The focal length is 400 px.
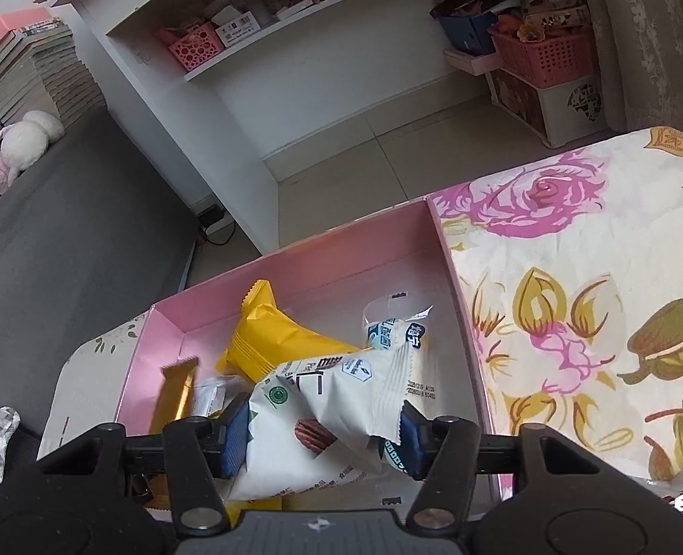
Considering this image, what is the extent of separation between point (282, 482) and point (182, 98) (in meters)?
0.832

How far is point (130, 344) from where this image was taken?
38.2cm

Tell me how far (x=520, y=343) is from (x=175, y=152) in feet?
3.537

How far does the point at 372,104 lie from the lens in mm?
1089

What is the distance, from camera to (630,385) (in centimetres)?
16.4

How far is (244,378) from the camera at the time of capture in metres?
0.229

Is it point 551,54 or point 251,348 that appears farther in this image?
point 551,54

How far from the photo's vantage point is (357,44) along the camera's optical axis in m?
0.959

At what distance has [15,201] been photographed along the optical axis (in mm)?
519

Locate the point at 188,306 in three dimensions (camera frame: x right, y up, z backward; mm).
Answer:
(-133, -24, -328)

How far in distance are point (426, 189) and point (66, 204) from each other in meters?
0.776

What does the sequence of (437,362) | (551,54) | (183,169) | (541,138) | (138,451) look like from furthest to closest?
(183,169) > (541,138) > (551,54) > (437,362) > (138,451)

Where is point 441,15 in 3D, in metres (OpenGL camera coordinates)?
(0.268, 0.691, -0.858)

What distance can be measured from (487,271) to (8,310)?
0.639 metres

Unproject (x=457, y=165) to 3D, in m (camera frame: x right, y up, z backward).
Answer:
(0.279, 0.271, -0.904)

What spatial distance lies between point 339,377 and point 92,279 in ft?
2.349

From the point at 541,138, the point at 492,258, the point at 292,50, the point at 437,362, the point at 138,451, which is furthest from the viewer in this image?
the point at 292,50

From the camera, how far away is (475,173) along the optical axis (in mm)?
858

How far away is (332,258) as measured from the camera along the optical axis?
0.293 meters

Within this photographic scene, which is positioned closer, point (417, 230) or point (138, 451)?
point (138, 451)

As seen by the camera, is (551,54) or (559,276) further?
(551,54)

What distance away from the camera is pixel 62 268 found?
1.928 ft

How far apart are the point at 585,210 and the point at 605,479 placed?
0.250 m
